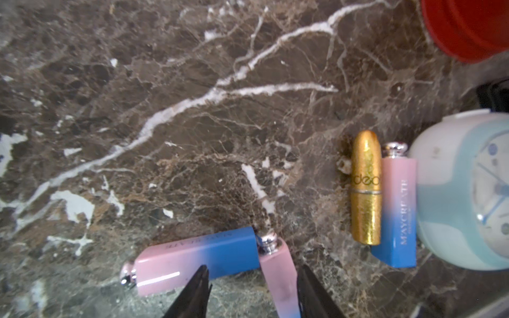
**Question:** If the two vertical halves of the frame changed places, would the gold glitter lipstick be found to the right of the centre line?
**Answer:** no

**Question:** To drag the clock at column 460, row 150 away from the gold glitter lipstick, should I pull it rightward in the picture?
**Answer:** yes

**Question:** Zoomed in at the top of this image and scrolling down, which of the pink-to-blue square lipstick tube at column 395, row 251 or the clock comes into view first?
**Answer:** the clock

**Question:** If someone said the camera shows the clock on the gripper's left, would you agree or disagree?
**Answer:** disagree

